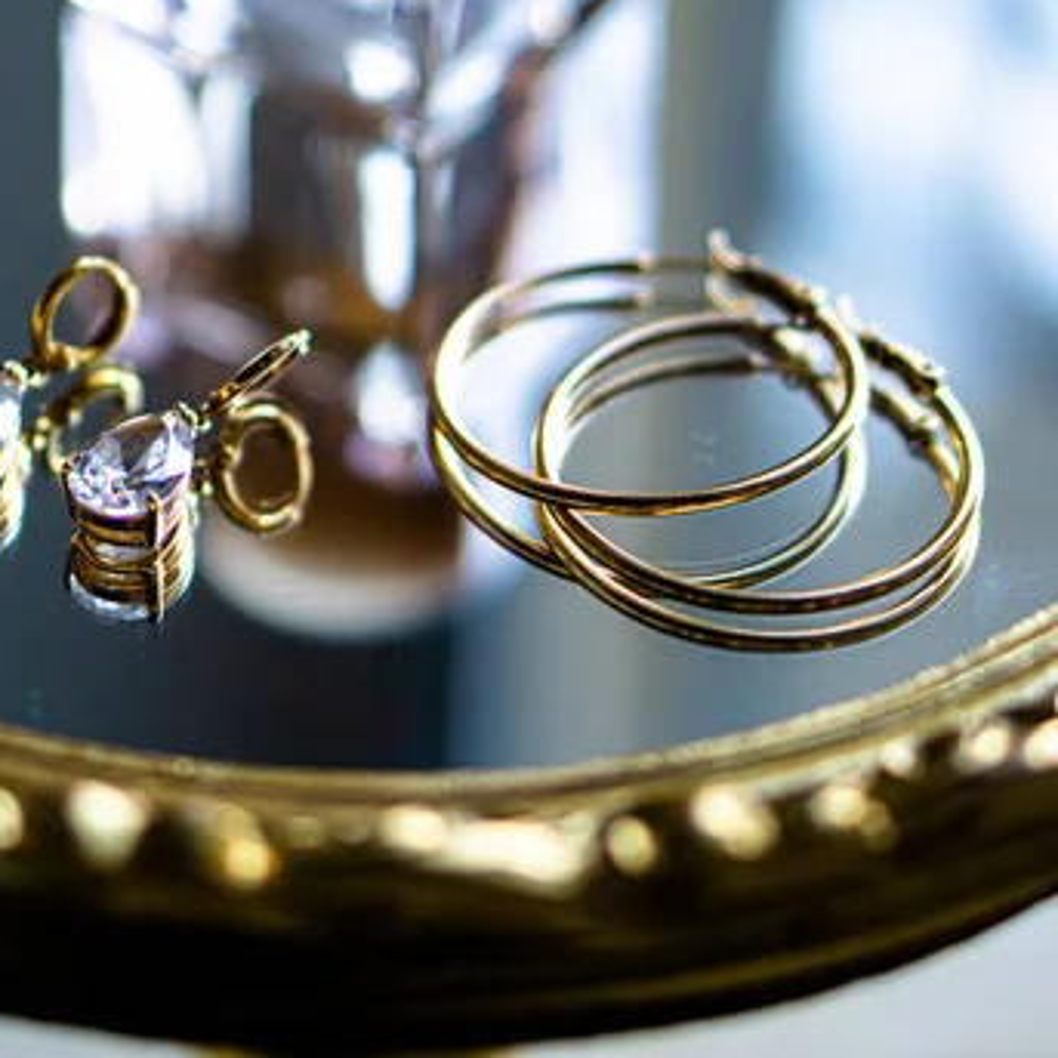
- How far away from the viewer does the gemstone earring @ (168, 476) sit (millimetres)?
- 296 mm
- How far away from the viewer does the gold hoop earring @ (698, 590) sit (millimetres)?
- 294 mm
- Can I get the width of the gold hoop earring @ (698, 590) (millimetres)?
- 29 mm
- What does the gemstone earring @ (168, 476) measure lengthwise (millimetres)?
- 20 mm
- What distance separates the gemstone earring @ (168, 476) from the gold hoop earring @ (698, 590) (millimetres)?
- 35 mm
